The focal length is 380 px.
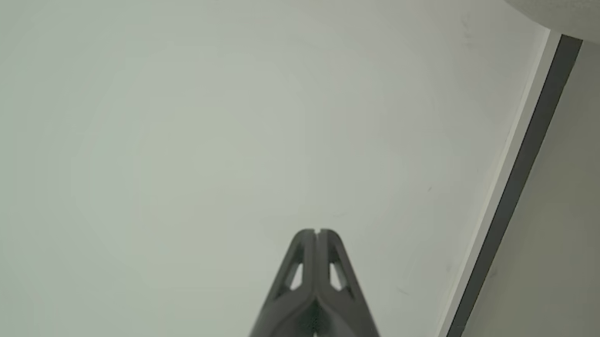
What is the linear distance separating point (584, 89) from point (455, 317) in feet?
1.893

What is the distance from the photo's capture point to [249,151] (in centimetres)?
70.4

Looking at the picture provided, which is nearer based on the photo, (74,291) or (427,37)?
(427,37)

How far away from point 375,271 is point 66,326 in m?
0.748

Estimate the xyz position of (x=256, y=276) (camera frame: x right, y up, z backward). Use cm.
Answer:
(-9.9, -24.2, -82.5)

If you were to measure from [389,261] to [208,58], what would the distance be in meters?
0.543

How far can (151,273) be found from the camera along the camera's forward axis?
81.6 cm

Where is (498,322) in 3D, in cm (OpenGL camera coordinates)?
(43.7, -33.8, -76.5)

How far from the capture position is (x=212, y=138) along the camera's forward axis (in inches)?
27.33

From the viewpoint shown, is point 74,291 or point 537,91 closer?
point 537,91

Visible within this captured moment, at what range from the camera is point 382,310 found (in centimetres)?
87.4

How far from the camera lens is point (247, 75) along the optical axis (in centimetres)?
65.0

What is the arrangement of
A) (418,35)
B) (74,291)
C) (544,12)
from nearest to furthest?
(544,12), (418,35), (74,291)

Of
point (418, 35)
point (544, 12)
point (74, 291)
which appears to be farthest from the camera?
point (74, 291)

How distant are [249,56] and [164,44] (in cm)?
13.3

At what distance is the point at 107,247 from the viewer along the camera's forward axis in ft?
2.581

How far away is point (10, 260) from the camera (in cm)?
79.3

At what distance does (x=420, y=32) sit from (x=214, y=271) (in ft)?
2.038

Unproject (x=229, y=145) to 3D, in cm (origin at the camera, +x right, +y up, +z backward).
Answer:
(-12.8, 4.2, -69.9)

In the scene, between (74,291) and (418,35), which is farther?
(74,291)

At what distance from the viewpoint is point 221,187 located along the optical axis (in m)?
0.735

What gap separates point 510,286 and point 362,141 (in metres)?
0.449

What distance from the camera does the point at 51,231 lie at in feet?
2.518
